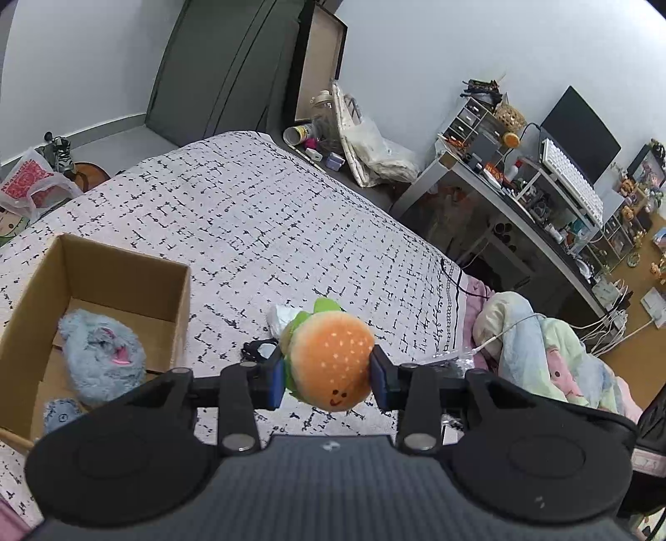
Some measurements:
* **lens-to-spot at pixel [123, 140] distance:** 1169 mm
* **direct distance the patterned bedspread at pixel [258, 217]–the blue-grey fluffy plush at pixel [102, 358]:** 363 mm
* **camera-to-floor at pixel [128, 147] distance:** 1159 mm
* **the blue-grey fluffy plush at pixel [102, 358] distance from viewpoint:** 200 mm
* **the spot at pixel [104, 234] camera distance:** 340 mm
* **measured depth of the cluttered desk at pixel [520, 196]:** 834 mm
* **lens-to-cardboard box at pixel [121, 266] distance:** 252 mm
